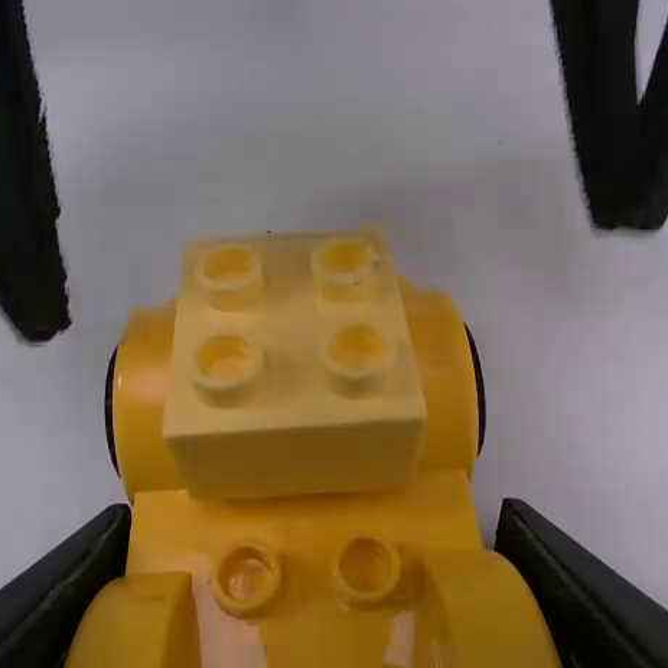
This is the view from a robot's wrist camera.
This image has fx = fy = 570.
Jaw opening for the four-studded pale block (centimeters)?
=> About 3.3 centimeters.
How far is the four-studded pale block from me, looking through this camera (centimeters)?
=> About 7.7 centimeters.
